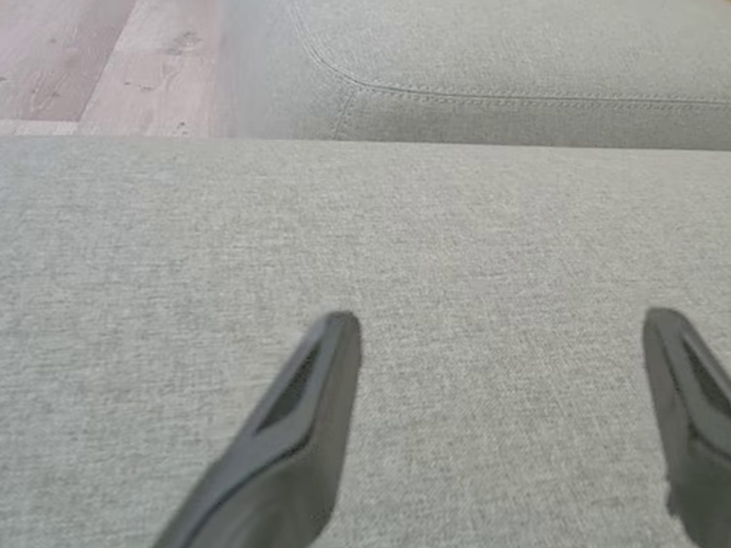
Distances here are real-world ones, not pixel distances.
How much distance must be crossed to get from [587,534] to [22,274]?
0.552ft

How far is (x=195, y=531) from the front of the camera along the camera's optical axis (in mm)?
73

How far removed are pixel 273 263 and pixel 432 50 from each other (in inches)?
13.35

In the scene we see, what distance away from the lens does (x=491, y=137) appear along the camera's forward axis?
0.50 m

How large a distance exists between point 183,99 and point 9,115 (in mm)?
247

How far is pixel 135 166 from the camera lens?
291 mm

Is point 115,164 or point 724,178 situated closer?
point 115,164

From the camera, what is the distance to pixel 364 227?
0.816 ft

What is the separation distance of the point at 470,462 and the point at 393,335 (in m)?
0.05

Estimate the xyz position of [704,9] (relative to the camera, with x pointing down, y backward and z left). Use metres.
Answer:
(-0.269, -0.666, -0.339)

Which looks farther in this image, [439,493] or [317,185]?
[317,185]

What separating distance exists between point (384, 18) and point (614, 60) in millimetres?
183

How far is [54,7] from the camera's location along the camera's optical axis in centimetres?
152.8

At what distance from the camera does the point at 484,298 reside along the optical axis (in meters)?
0.21

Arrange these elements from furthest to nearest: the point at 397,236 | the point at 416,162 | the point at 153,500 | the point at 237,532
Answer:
the point at 416,162, the point at 397,236, the point at 153,500, the point at 237,532

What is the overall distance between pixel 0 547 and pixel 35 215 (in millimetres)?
130

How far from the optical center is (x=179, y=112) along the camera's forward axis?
1188 millimetres

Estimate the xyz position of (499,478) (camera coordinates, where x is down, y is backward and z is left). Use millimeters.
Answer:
(47, -158, -30)

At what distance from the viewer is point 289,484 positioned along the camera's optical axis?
0.264 feet

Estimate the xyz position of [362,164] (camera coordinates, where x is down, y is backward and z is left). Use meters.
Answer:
(-0.046, -0.307, 0.000)

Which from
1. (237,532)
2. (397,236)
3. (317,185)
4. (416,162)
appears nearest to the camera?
(237,532)

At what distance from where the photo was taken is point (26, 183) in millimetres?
270

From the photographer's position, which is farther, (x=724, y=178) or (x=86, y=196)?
(x=724, y=178)
